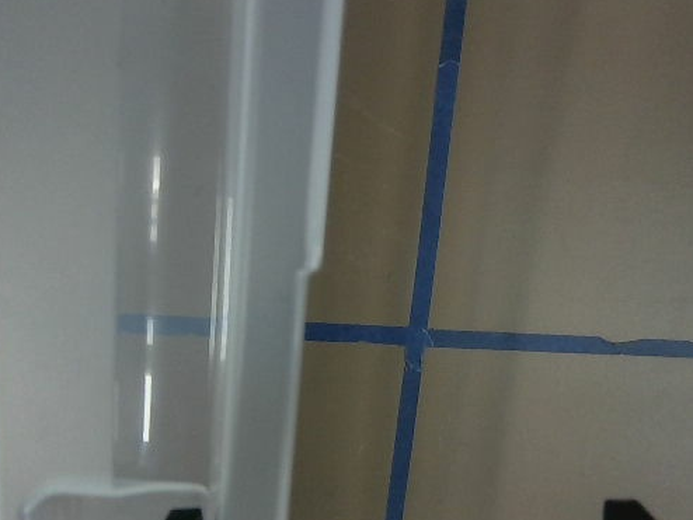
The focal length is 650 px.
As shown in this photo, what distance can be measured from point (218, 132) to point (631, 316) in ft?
0.78

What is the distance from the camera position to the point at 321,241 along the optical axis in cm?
32.1

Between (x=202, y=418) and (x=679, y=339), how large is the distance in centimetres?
26.2

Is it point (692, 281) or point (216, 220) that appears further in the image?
point (692, 281)

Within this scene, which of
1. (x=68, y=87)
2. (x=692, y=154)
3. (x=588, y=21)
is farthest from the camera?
(x=692, y=154)

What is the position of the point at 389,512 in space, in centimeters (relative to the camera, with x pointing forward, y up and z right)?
(35.8, -14.0, 2.4)

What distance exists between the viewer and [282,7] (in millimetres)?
296

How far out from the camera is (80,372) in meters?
0.32

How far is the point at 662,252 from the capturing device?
1.135 feet

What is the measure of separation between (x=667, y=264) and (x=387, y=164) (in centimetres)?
16.2

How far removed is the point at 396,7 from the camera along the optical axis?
0.30 metres

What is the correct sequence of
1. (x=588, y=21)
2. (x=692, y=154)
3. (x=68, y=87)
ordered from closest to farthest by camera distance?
(x=68, y=87) → (x=588, y=21) → (x=692, y=154)

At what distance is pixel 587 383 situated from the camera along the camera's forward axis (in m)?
0.36

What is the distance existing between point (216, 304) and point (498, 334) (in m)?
0.15

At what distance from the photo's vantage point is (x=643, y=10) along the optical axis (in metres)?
0.32

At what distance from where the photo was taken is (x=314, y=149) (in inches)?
12.24

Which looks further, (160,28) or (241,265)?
(241,265)

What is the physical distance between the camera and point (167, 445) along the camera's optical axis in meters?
0.33

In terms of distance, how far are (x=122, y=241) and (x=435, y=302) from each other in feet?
0.51

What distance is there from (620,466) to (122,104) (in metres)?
0.33

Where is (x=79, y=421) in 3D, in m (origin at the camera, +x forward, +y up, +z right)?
(0.324, -0.081, -0.133)

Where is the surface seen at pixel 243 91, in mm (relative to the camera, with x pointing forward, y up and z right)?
(301, 77, -47)

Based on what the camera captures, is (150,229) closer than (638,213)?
Yes
